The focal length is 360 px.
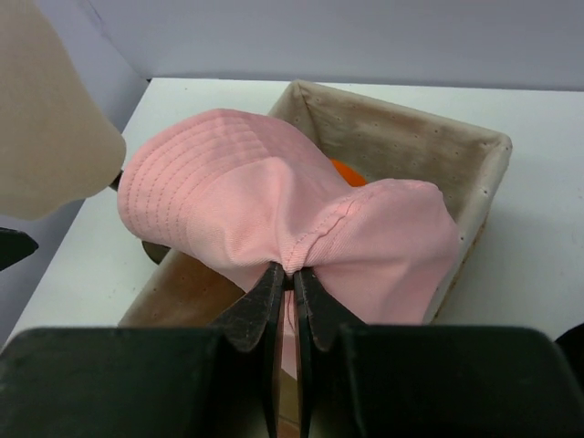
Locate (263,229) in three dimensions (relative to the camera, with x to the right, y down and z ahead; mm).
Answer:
(-11, 5, 151)

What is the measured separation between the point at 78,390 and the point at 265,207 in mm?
128

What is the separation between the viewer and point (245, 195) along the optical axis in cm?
16.6

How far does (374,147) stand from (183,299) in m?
0.294

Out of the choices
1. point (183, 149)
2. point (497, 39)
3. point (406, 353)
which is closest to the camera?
point (406, 353)

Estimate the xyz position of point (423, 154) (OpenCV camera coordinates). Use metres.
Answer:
(0.150, -0.071, 0.401)

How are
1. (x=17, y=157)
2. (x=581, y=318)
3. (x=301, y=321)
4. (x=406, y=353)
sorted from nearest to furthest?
(x=406, y=353) < (x=301, y=321) < (x=17, y=157) < (x=581, y=318)

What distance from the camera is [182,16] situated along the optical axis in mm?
629

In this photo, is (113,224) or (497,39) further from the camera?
(113,224)

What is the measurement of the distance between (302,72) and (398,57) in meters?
0.181

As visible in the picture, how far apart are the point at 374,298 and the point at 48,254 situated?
2.564 feet

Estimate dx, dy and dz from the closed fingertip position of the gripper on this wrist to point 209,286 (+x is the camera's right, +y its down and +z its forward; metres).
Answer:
(-0.097, 0.067, 0.294)

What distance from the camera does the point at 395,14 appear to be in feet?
1.605

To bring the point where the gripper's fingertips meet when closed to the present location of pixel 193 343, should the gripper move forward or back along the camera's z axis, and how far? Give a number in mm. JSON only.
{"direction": "back", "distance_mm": 114}

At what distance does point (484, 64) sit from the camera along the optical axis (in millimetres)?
512

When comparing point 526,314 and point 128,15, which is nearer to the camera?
point 526,314

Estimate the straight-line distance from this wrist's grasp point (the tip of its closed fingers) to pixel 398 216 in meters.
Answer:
0.054

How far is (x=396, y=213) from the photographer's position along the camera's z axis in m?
0.155

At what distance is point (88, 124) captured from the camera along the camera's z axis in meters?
0.369

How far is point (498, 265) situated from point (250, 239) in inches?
15.72

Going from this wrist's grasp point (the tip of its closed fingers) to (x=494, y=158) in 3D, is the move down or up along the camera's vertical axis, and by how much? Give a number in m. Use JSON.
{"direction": "up", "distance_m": 0.071}

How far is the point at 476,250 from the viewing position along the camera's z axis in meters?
0.454

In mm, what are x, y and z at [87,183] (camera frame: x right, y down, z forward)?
(-227, -38, 399)

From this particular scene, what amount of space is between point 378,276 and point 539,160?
0.448 m

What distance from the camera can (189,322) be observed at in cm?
43.7

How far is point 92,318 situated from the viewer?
1.988 ft

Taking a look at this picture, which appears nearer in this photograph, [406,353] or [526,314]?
[406,353]
